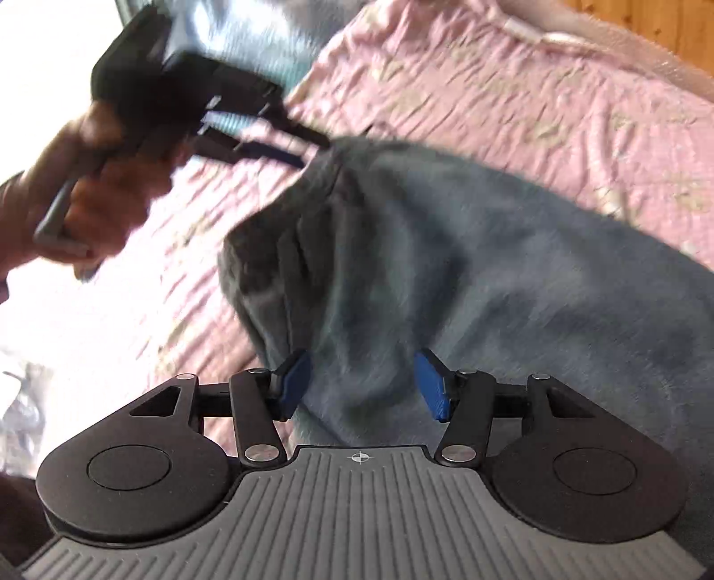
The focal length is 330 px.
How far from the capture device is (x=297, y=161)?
0.296 m

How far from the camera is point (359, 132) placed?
34.2cm

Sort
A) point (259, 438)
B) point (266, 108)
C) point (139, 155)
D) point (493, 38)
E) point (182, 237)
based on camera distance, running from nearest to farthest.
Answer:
point (259, 438), point (139, 155), point (266, 108), point (182, 237), point (493, 38)

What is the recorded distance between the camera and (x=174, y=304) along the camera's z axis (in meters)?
0.264

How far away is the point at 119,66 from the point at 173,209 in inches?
9.36

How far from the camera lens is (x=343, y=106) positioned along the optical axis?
387 millimetres

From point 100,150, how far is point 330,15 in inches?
21.88

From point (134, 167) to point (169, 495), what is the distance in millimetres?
230

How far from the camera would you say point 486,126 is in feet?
0.979

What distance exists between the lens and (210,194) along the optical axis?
349 millimetres

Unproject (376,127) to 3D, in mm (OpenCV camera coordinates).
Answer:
(17, -170, 339)

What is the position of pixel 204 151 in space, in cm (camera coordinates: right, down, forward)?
(-14.2, -11.9, 26.3)

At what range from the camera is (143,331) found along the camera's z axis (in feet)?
0.851

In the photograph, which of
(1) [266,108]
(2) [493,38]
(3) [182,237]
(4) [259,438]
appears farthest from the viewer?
(2) [493,38]

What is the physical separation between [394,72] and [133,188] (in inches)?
15.50

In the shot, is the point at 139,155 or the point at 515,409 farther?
the point at 139,155

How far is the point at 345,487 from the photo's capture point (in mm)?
49

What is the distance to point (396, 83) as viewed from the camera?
1.305 feet

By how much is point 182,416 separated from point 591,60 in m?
0.623

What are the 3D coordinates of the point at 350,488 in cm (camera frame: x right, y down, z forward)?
(-0.2, 3.5, 4.9)

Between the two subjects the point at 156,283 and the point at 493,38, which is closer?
the point at 156,283

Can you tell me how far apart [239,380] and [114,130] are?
0.194 meters

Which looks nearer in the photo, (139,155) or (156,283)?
(139,155)
